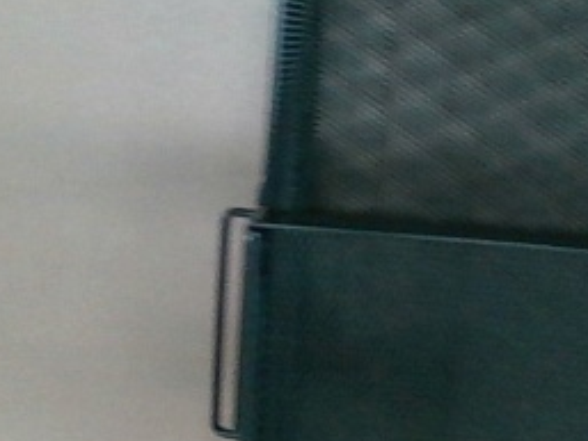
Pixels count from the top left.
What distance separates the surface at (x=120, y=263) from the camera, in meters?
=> 0.473 m
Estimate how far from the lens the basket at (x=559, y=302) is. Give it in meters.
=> 0.447 m
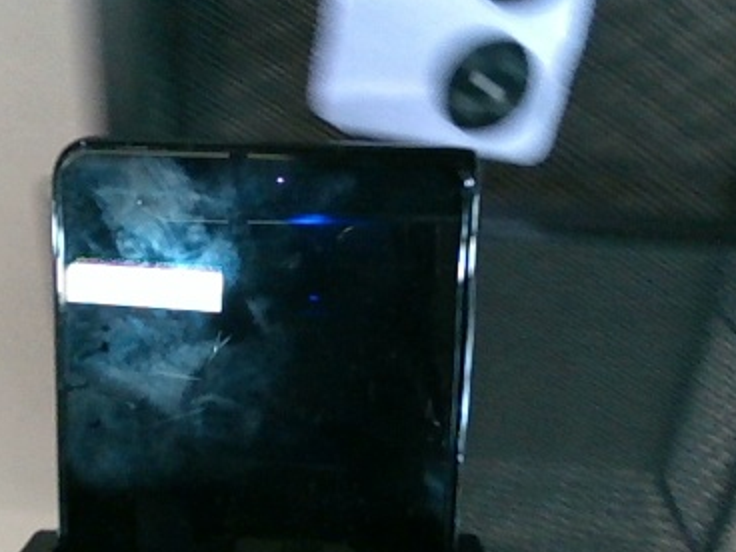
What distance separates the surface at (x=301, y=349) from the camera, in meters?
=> 0.128 m
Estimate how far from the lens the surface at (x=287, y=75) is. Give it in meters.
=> 0.322 m
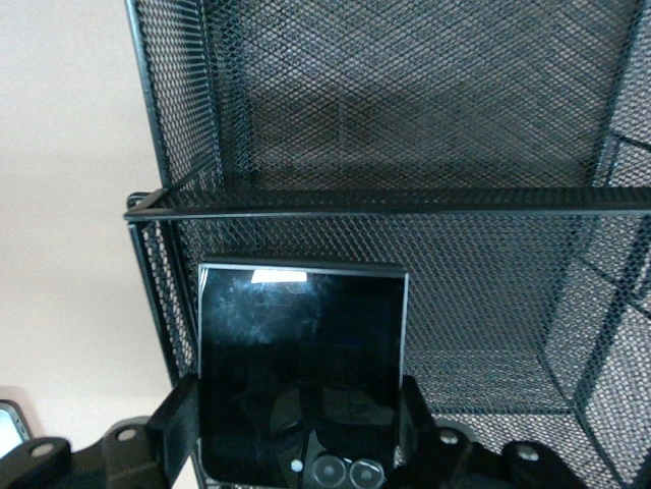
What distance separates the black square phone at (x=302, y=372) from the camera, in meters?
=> 0.137 m
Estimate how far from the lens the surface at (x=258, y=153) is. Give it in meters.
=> 0.268 m
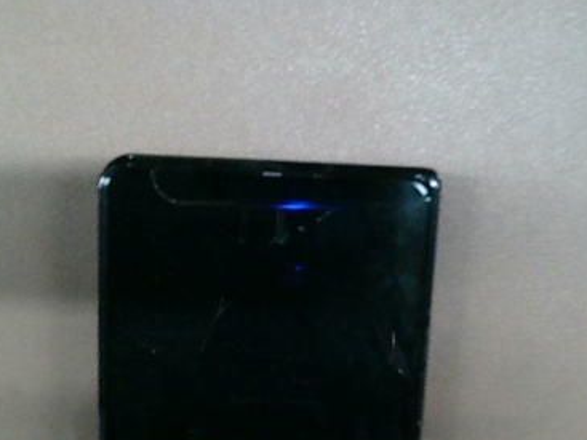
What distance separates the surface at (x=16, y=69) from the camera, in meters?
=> 0.137 m
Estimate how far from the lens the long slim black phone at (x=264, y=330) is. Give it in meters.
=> 0.126 m
